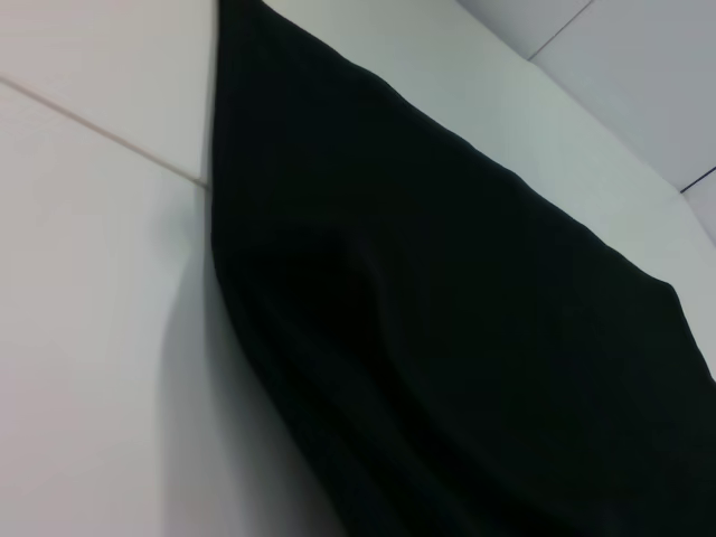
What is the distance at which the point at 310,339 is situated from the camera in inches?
10.98

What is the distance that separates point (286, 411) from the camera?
25.2 centimetres

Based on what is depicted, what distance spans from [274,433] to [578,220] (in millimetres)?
488

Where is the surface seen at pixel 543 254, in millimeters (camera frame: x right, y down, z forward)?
(146, -14, 520)

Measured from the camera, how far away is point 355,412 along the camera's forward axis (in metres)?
0.268

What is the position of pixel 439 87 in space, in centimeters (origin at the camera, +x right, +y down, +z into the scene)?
(7.8, -16.3, 60.1)

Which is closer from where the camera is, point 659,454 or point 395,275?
point 395,275

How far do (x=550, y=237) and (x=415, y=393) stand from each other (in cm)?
29.4

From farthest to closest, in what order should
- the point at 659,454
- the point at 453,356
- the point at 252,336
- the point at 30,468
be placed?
1. the point at 659,454
2. the point at 453,356
3. the point at 252,336
4. the point at 30,468

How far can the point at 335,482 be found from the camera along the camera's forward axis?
248mm

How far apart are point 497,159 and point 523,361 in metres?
0.249

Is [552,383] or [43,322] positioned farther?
[552,383]

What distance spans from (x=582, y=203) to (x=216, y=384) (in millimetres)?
544

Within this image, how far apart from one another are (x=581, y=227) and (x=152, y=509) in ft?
1.642

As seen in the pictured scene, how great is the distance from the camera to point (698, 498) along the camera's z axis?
0.454m

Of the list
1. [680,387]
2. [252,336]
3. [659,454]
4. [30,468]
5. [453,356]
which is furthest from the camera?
[680,387]

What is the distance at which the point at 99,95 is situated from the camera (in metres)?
0.288

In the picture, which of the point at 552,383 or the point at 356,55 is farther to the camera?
the point at 356,55

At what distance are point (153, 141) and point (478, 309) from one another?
206 millimetres

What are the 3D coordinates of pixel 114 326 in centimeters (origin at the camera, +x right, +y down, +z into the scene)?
(-7.8, 1.8, 22.7)

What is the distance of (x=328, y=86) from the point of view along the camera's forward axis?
0.440 m

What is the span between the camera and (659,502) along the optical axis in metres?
0.413

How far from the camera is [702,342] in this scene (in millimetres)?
693
